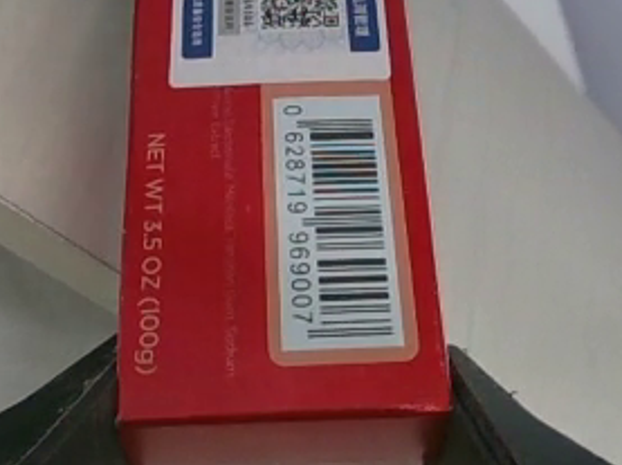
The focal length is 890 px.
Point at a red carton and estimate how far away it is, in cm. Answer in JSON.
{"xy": [281, 322], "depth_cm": 12.5}
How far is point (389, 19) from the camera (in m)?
0.150
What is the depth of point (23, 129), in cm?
17.3
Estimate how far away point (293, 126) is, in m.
0.140
